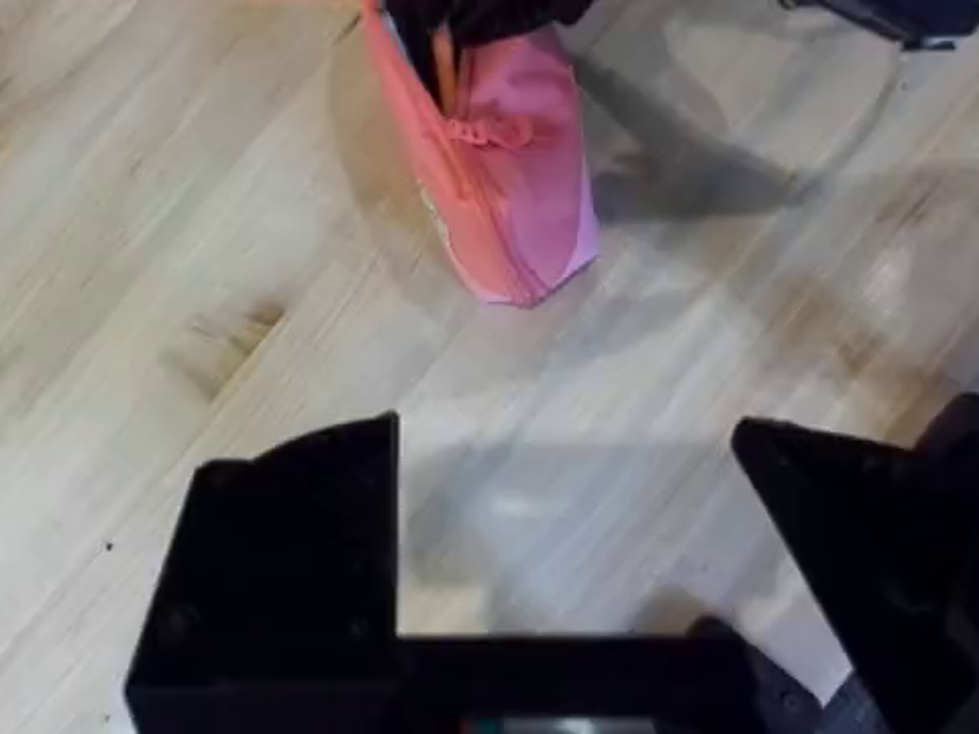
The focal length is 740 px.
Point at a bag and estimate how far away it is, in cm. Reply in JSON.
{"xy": [498, 164], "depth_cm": 35.8}
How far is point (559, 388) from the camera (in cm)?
42.1
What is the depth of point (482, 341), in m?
0.432
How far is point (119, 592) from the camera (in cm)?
44.2
